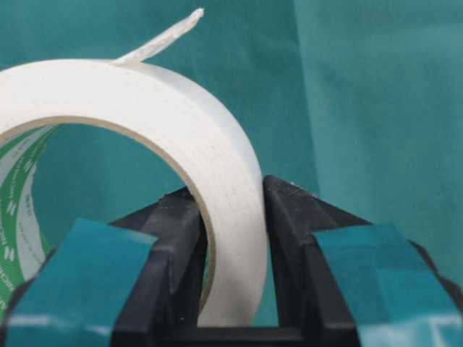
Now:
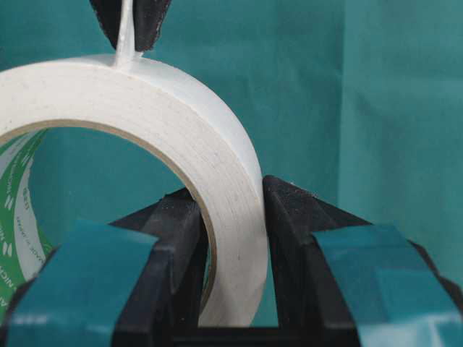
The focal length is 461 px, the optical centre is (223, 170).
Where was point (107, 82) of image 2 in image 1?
moved
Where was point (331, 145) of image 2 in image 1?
[300, 127]
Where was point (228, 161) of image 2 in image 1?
moved
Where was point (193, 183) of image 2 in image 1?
moved
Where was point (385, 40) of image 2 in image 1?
out of view
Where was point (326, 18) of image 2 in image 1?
out of view
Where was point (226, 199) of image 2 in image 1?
moved
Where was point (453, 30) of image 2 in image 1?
out of view
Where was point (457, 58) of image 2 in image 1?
out of view
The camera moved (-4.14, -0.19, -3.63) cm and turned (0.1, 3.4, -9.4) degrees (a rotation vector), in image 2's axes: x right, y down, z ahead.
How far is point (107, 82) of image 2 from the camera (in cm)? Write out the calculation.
Match in image 1: it moved, so can't triangulate
Depth ≈ 11.2 cm
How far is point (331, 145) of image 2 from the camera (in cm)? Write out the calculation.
Match in image 1: (300, 127)
Lens distortion: small
Corrected for the turn = (300, 127) rotated by (-0.1, -3.4, 9.4) degrees = (278, 139)
Parallax in x = 278 − 331 = -53 px
Pixels from centre = 278 − 223 = 55 px
Depth = (focal length × move right − pixels from centre × move ahead) / parallax = (461 × (-4.14) − 55 × (-3.63)) / (-53) = (-1908.54 − (-199.65)) / (-53) = -1708.89 / (-53) = 32.2 cm
